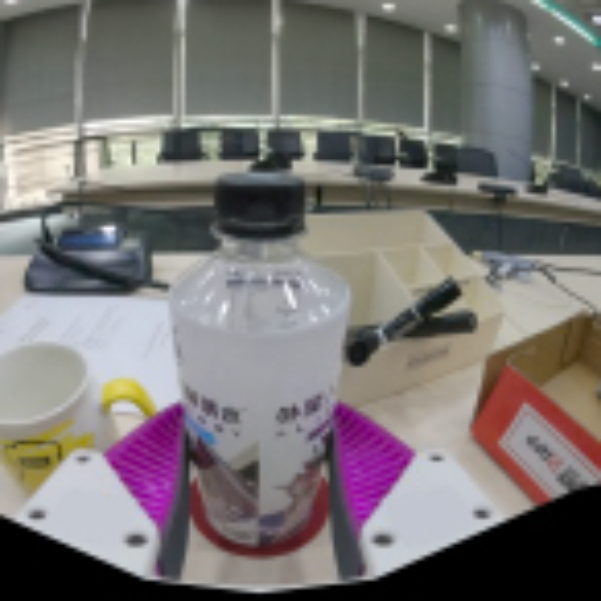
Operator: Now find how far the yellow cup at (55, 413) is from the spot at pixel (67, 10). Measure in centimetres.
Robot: 571.0 centimetres
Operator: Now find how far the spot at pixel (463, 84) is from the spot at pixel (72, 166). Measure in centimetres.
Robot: 540.0 centimetres
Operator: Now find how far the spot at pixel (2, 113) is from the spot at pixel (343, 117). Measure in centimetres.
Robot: 509.3 centimetres
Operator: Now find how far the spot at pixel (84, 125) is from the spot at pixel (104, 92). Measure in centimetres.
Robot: 53.6 centimetres
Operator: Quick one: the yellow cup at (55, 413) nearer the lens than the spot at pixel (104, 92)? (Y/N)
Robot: Y
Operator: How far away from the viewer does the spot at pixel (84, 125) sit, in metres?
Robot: 3.772 metres
